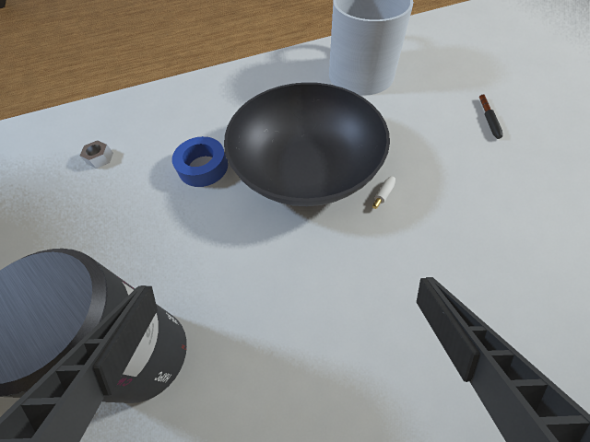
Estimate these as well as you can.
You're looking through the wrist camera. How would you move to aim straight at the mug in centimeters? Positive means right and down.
9.0, -11.3
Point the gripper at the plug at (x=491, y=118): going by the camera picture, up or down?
up
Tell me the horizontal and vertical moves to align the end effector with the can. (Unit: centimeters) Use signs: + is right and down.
-9.8, 1.8
